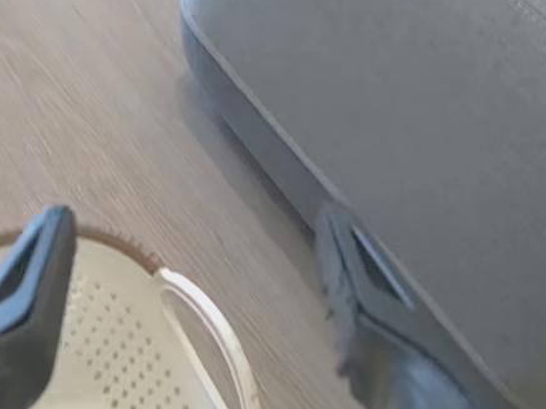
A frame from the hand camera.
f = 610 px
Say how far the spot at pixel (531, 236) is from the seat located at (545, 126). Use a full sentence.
The estimated distance from the seat located at (545, 126) to the spot at pixel (531, 236) is 81 millimeters.
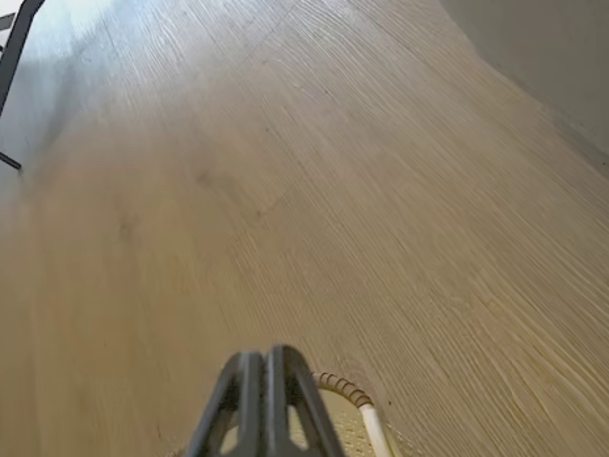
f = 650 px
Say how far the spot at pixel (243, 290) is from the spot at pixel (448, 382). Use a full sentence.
The estimated distance from the spot at pixel (448, 382) to the spot at pixel (243, 290) is 292 millimeters.
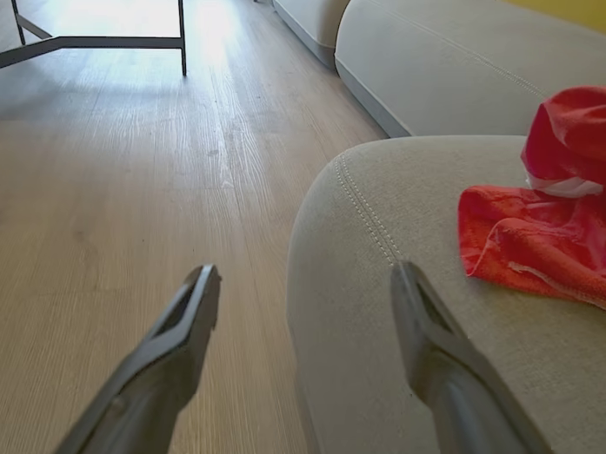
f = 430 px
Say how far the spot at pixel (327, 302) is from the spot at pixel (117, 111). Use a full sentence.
The estimated distance from the spot at pixel (117, 111) to the spot at pixel (327, 302) is 1068 millimeters.
